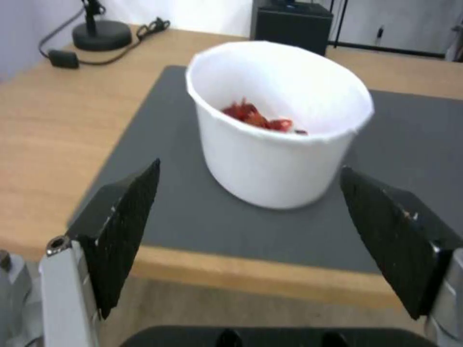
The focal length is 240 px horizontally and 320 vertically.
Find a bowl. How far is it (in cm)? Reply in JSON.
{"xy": [279, 121], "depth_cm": 39.1}
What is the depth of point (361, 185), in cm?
10.2
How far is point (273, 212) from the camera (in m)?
0.28
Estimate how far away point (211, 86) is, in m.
0.35
